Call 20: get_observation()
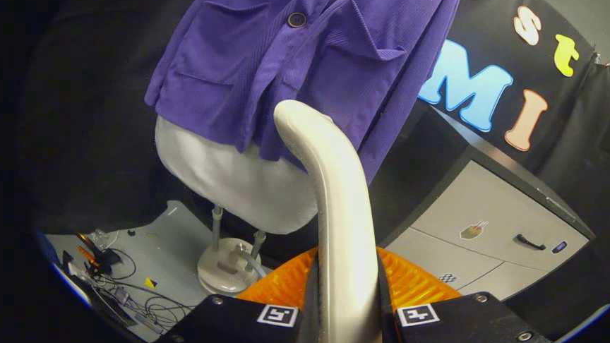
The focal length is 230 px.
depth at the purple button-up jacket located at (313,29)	20.3 cm
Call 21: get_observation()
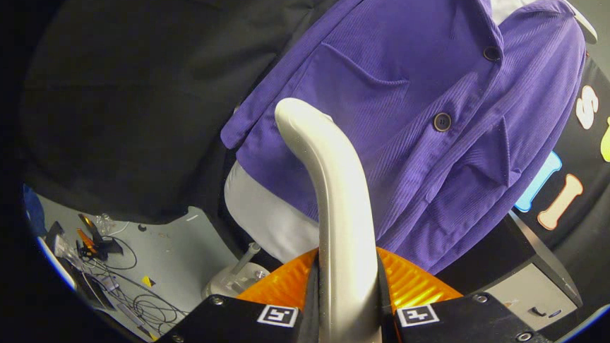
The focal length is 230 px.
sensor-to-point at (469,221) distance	20.6 cm
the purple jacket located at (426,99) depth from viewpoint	20.3 cm
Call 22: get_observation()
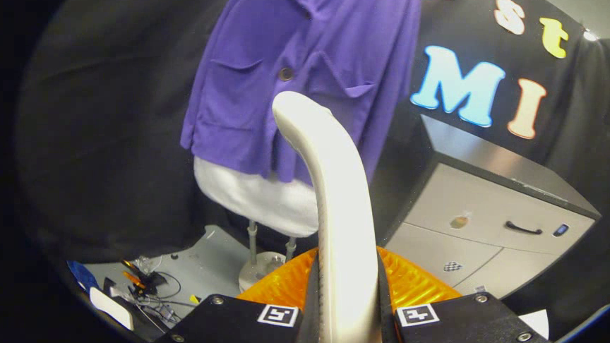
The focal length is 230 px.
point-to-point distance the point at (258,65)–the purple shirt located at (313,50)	9.9 cm
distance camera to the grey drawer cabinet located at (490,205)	27.9 cm
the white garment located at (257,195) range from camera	40.8 cm
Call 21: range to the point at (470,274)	26.1 cm
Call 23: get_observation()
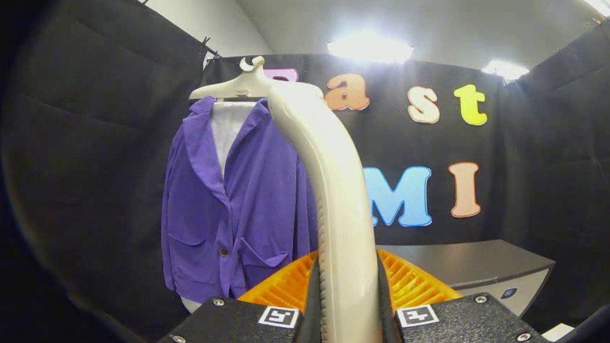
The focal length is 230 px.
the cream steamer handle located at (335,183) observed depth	12.4 cm
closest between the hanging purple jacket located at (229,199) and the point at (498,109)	the hanging purple jacket located at (229,199)
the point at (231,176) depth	45.9 cm
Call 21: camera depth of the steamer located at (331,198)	12.4 cm
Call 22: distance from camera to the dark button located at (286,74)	31.2 cm
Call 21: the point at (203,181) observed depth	96.7 cm
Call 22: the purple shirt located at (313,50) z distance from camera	29.1 cm
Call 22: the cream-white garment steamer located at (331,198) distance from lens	12.1 cm
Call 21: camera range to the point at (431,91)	20.0 cm
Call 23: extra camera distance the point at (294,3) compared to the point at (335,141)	202.0 cm
